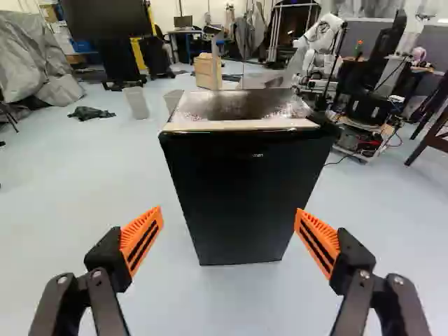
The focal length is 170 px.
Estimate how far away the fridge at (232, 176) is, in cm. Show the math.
Physical span ≈ 46.7 cm
Edges: (171, 179), (319, 174)
Span in pixels = √((319 - 171)² + (179 - 174)²) = 148 px
Distance from the camera = focal length · physical span / span in pixels = 170 · 46.7 / 148 = 53.6 cm
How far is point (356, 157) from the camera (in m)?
1.736
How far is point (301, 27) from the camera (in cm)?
438.2
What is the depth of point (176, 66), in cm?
614.5
